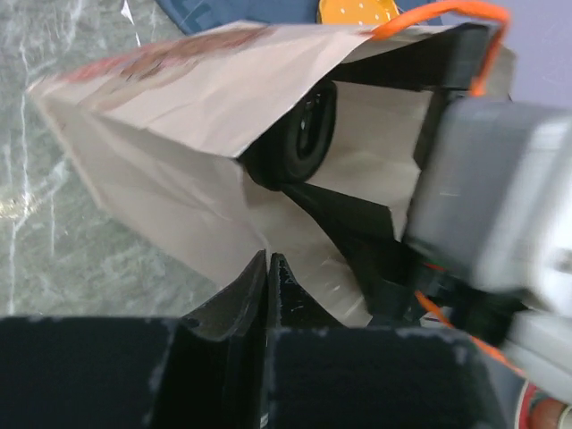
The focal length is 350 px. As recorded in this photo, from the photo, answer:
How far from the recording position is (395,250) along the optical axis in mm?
177

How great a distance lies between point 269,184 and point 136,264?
210 millimetres

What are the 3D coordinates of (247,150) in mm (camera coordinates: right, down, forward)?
(-22, -39, 208)

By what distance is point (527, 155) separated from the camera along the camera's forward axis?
0.07 metres

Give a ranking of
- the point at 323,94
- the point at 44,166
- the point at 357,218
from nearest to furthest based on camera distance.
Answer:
1. the point at 357,218
2. the point at 323,94
3. the point at 44,166

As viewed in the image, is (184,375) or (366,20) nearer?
(184,375)

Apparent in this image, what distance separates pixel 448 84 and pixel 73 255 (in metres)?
0.35

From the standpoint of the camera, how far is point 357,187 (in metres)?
0.29

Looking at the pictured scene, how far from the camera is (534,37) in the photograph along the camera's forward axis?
614mm

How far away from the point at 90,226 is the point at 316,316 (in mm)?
331

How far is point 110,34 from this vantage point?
36.6cm

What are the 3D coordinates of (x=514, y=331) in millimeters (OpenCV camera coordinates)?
(54, 27, 82)

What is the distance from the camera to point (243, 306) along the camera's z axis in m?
0.09

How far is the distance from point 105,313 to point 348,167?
0.27 m

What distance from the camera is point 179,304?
384 mm

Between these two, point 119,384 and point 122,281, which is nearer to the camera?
point 119,384

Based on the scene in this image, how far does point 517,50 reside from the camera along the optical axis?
63.9cm

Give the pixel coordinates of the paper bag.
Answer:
(161, 116)
